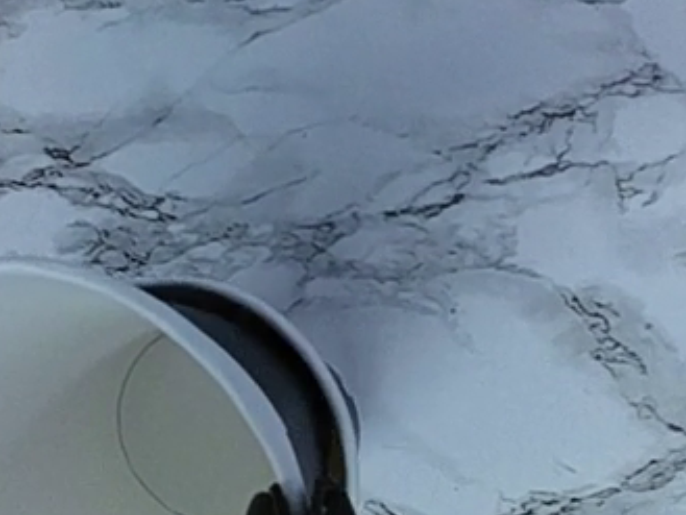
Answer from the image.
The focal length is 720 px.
[INFO] depth of point (222, 203): 280mm.
[INFO] depth at point (626, 311): 253mm.
[INFO] farther target (point (36, 365), point (286, 213)): Point (286, 213).
[INFO] depth to point (641, 111): 262mm.
[INFO] point (69, 459)/point (332, 363) closer to camera: Point (69, 459).
[INFO] true distance point (626, 311) to point (36, 365): 204mm.
[INFO] distance point (222, 203) to point (286, 213): 26mm.
